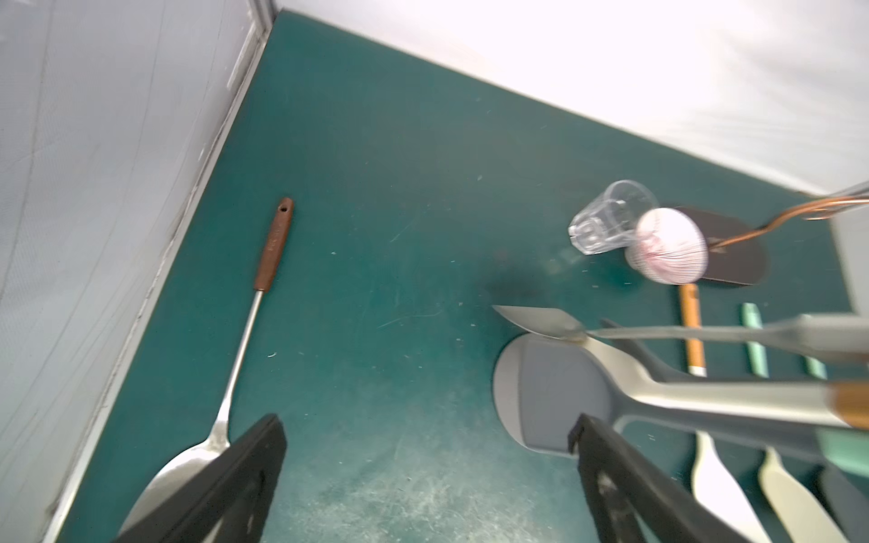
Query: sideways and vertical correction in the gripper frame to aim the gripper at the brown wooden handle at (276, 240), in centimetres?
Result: To center the brown wooden handle at (276, 240) on the tool axis, the gripper moves 18.8 cm to the left and 5.9 cm down.
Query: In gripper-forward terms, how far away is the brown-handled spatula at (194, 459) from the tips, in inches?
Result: In the gripper's forward direction, the gap from the tips to the brown-handled spatula at (194, 459) measures 5.1 in.
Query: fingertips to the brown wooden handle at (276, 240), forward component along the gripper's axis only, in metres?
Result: Moving straight along its axis, the tool tip reaches the level of the brown wooden handle at (276, 240) after 0.283 m.
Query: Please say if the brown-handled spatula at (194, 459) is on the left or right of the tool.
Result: The brown-handled spatula at (194, 459) lies to the gripper's left.
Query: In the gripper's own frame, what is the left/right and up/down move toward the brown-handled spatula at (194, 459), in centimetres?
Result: The alignment correction needed for the brown-handled spatula at (194, 459) in the gripper frame is 23.9 cm to the left and 22.0 cm down.
